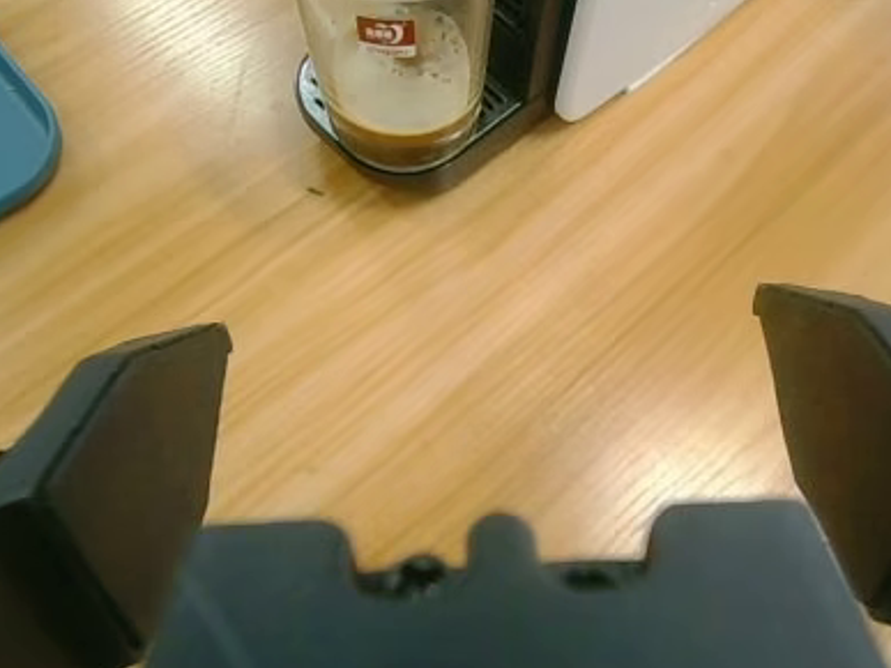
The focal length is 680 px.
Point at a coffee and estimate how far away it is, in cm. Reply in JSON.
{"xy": [404, 111], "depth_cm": 25.6}
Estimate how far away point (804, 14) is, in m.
0.371
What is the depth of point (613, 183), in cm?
32.0
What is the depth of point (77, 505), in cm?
7.7
